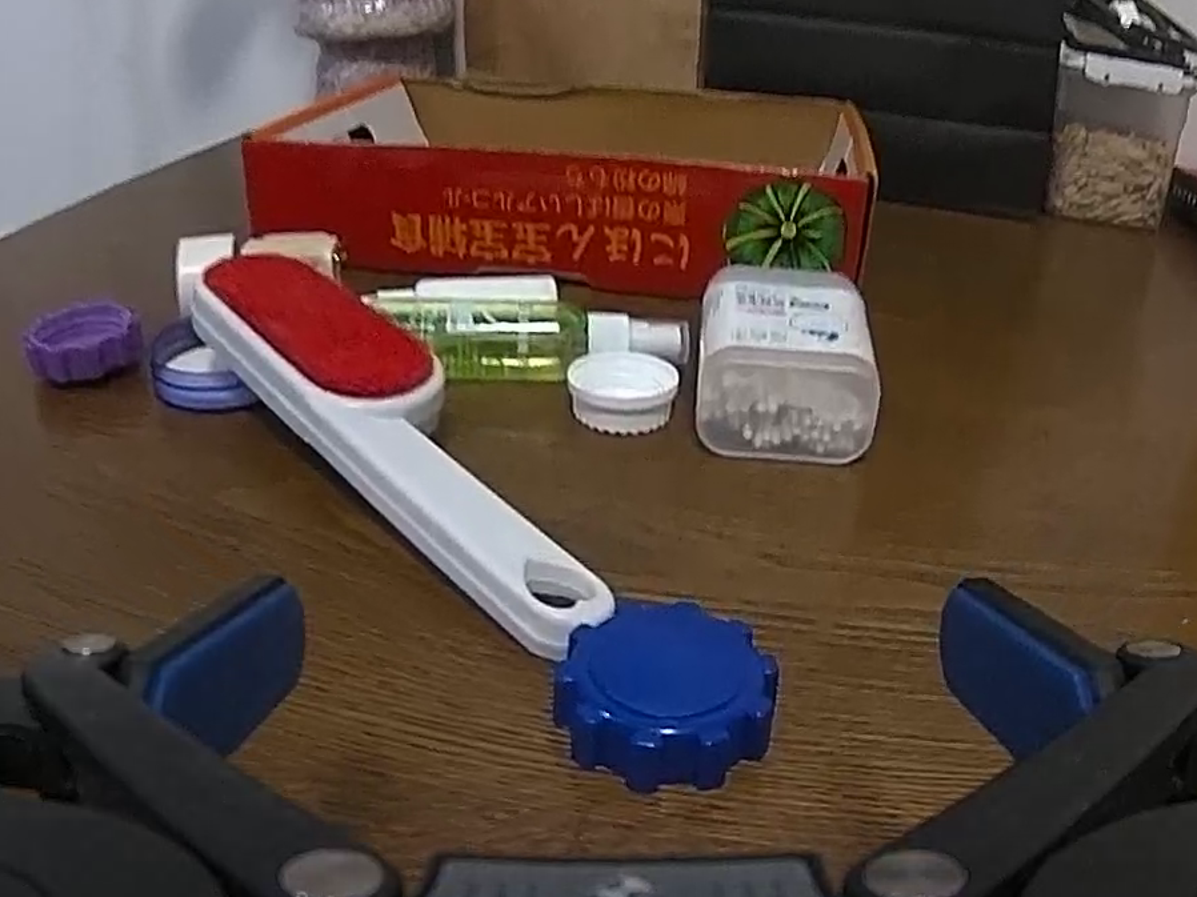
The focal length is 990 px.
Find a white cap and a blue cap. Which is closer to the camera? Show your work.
White cap: pixel (621, 391), depth ≈ 36.3 cm
Blue cap: pixel (659, 692), depth ≈ 21.9 cm
Compare the depths: 21.9 < 36.3
Closer: blue cap
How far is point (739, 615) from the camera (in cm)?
27.4
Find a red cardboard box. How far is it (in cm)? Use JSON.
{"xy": [607, 187], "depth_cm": 47.6}
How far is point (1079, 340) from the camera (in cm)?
47.4
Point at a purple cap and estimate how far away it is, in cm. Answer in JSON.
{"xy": [80, 343], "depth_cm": 37.4}
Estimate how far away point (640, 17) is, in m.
0.732
